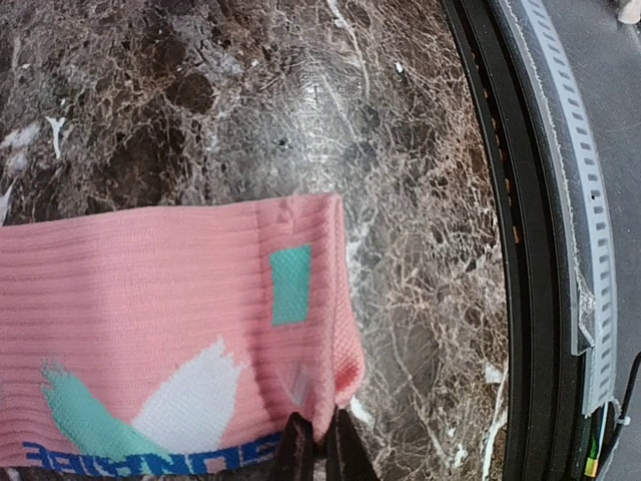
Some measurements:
camera range to the spot at pixel (x=134, y=189) - 100 mm.
camera range to the spot at pixel (x=340, y=188) - 121 mm.
camera range to the spot at pixel (x=396, y=374) - 121 mm.
camera range to the spot at pixel (x=147, y=122) - 102 mm.
camera range to the spot at pixel (x=220, y=348) - 94 mm.
camera range to the spot at pixel (x=293, y=33) - 122 mm.
the spot at pixel (x=602, y=265) observed depth - 169 mm.
range the spot at pixel (x=220, y=348) to the spot at pixel (x=340, y=188) - 67 mm.
